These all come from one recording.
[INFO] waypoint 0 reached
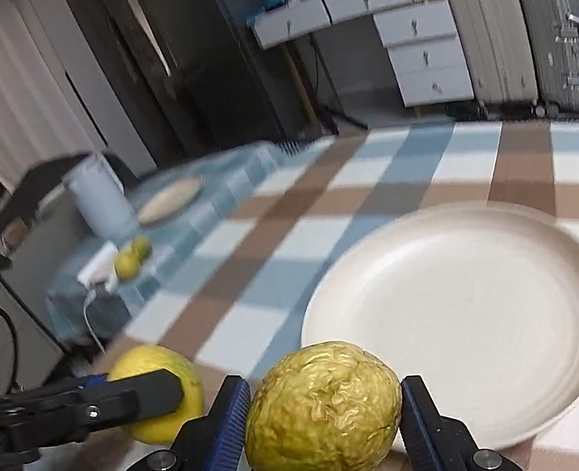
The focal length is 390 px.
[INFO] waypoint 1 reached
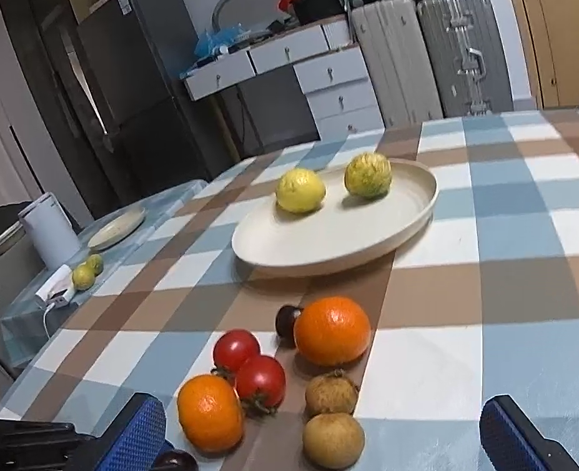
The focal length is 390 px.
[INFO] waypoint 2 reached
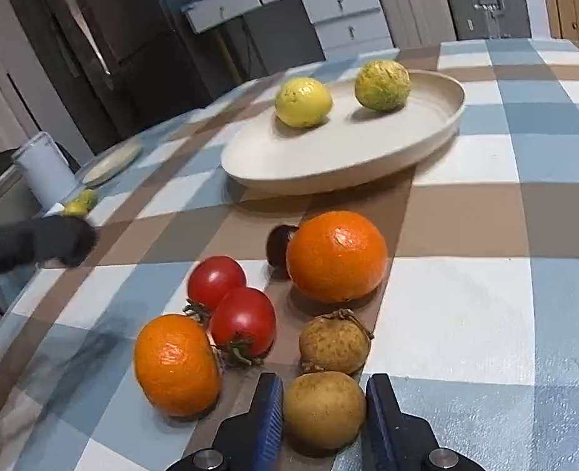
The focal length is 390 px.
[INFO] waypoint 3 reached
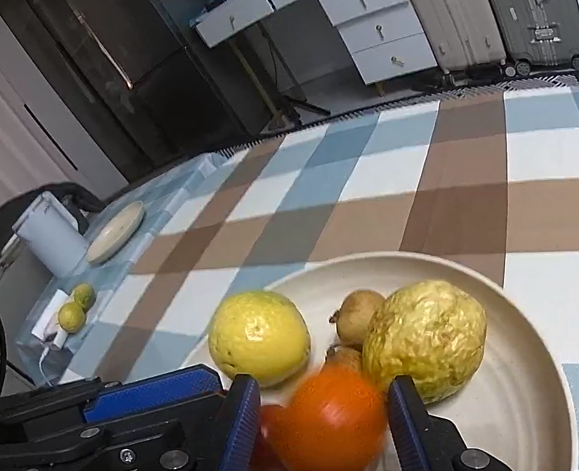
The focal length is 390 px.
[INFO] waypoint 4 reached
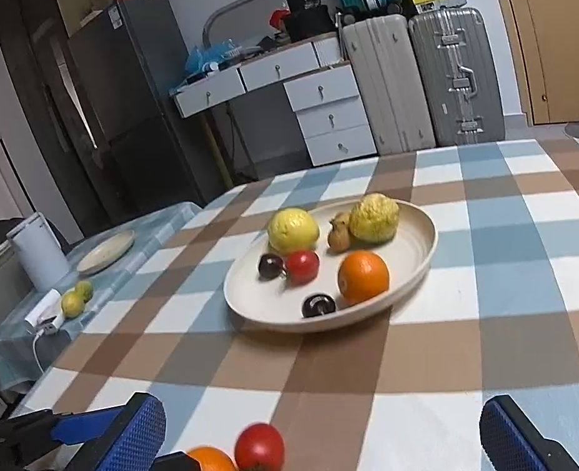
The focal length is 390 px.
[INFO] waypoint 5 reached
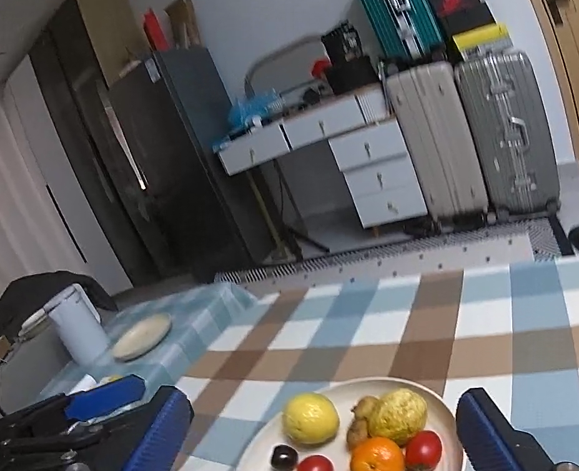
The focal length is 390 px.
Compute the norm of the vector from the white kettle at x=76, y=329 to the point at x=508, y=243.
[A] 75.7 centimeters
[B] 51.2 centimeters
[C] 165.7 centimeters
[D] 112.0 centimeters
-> [C]
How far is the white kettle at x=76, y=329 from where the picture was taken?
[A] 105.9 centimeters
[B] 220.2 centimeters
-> [A]
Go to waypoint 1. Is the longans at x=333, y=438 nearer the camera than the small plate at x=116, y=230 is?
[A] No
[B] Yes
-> [B]
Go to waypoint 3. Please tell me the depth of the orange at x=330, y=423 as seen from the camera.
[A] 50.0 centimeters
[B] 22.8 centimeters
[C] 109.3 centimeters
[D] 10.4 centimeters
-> [D]
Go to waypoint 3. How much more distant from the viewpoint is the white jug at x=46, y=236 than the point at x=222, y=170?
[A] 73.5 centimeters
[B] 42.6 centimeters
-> [B]
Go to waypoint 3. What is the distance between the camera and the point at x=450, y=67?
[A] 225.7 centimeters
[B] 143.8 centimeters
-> [B]
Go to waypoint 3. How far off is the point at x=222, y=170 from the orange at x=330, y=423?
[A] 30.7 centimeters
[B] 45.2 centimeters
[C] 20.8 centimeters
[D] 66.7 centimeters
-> [B]
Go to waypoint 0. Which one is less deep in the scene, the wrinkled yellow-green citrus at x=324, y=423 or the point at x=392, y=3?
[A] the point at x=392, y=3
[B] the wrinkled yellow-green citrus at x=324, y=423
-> [B]
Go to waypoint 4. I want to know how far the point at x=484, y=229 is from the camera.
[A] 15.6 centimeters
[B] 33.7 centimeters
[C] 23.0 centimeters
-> [B]
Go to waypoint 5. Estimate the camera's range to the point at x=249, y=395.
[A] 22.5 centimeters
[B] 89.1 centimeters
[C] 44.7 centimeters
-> [C]
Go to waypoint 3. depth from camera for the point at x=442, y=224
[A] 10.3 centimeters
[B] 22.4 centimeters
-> [B]
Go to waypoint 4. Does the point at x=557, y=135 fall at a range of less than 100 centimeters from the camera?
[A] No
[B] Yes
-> [A]
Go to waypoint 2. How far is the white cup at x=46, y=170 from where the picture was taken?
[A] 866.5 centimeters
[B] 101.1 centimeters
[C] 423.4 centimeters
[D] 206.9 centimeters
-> [B]
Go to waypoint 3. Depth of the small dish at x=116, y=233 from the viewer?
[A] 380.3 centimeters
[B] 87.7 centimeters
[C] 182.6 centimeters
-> [B]
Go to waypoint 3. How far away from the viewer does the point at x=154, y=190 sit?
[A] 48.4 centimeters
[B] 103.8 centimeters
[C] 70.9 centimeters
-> [B]
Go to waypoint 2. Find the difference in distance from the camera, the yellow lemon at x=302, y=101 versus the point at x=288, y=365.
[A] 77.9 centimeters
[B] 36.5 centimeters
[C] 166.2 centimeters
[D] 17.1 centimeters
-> [D]
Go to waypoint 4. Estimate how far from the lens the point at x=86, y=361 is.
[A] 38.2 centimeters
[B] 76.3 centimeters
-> [A]
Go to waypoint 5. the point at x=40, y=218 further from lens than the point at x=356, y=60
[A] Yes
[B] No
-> [A]
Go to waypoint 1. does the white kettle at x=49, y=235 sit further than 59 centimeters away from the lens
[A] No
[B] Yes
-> [B]
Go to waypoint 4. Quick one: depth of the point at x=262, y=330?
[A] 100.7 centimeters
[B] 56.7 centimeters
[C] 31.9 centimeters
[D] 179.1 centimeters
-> [C]
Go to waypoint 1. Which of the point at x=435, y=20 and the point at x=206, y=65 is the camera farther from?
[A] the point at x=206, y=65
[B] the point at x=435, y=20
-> [A]
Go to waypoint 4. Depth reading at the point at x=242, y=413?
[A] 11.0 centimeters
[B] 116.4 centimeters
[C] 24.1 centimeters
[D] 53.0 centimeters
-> [C]
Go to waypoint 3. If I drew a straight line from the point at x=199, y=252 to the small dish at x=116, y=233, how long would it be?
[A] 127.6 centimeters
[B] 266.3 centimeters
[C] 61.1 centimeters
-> [C]
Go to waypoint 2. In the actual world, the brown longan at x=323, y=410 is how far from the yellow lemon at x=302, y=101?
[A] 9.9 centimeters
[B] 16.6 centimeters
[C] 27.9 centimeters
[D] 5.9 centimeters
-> [C]
